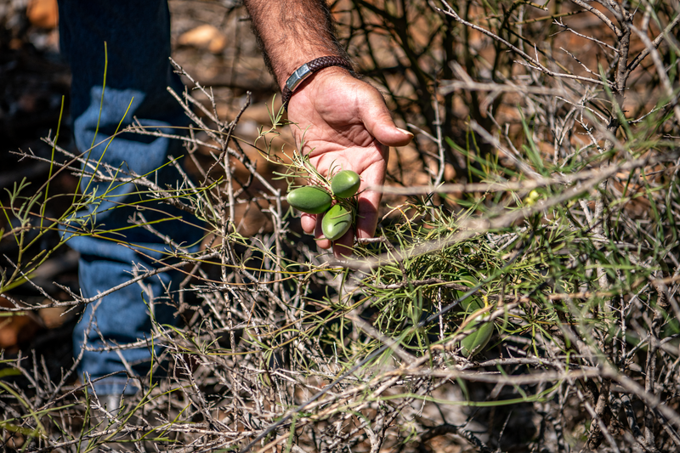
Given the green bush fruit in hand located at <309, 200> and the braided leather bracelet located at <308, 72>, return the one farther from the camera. braided leather bracelet
